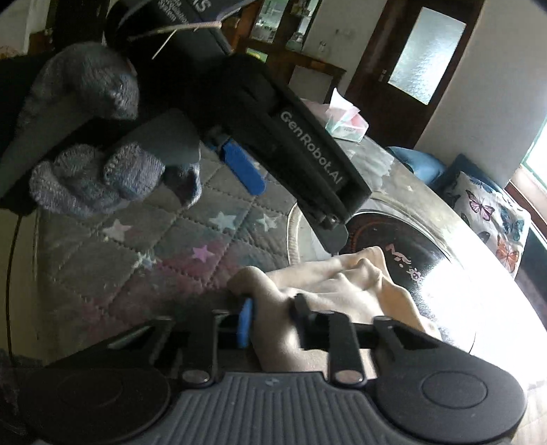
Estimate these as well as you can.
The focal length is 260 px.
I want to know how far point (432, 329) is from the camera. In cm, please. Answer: About 18.3 centimetres.
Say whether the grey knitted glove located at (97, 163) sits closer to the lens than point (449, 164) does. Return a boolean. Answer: True
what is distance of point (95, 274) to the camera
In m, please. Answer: About 0.153 metres.
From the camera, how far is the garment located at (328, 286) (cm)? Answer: The depth is 19.0 centimetres.
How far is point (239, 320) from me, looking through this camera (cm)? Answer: 9.7 centimetres or so.
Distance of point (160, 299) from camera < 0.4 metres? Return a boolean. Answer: True
